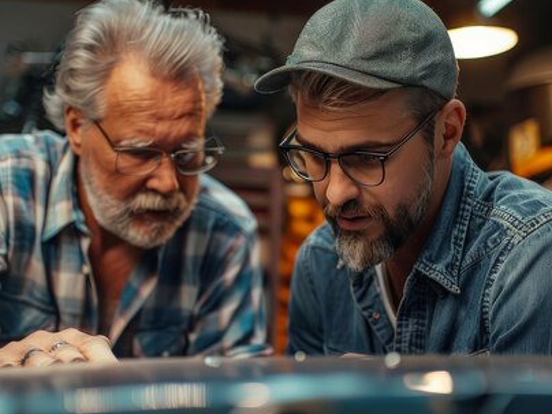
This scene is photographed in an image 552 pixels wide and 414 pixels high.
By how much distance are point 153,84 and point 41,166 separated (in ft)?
1.02

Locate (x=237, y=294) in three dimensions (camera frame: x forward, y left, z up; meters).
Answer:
(2.00, 0.08, -0.19)

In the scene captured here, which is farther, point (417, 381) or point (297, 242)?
point (297, 242)

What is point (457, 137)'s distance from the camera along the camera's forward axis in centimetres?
146

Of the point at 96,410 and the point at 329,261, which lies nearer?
the point at 96,410

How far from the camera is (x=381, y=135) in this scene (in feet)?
4.44

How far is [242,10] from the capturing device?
22.9 feet

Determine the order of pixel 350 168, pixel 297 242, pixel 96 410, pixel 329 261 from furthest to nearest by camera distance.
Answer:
pixel 297 242
pixel 329 261
pixel 350 168
pixel 96 410

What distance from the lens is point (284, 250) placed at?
19.4 feet

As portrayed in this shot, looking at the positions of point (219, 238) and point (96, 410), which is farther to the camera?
point (219, 238)

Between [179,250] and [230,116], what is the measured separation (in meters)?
4.37

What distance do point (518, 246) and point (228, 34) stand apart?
5.77m

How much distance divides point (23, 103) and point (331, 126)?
4692 millimetres

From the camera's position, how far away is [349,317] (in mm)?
1645

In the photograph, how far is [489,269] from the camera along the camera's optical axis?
133 centimetres

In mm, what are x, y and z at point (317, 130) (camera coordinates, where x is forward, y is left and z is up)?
(1371, -62, 113)

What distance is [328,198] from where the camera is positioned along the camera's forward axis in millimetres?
1389

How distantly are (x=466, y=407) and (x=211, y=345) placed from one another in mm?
1549

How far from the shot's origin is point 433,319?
1421 mm

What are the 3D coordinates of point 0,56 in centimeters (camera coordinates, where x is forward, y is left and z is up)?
(672, 201, 110)

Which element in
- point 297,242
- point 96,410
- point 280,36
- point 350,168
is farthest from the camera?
point 280,36

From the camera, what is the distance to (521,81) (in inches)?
158

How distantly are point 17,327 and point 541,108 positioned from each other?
273cm
